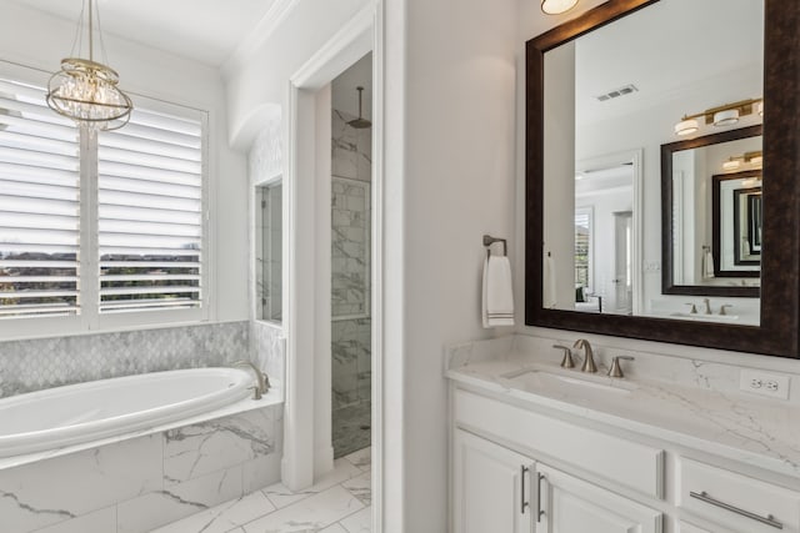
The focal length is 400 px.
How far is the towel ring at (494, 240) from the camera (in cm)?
191.2
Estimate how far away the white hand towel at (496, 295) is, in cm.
183.1
